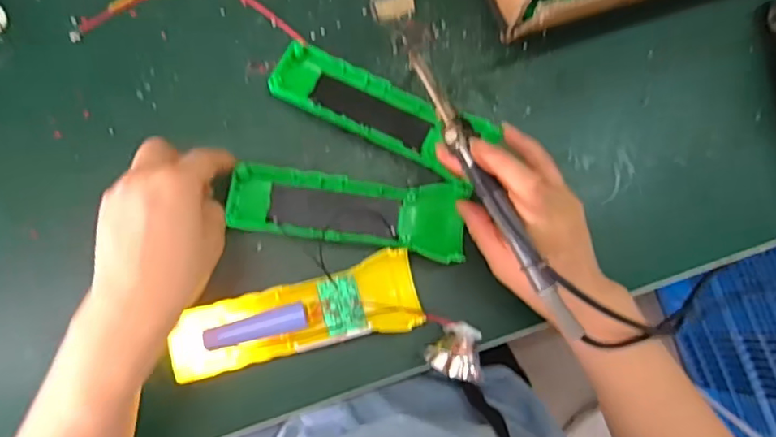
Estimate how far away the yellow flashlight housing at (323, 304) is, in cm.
36.4
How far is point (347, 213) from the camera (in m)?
0.372
